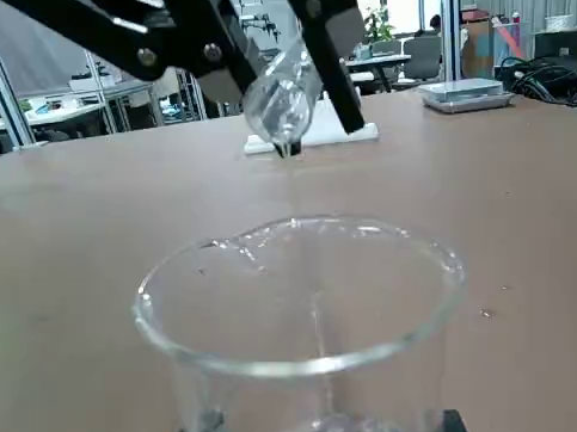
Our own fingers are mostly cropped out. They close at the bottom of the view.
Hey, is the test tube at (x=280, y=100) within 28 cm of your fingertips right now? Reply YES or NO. YES
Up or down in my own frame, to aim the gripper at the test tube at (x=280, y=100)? up
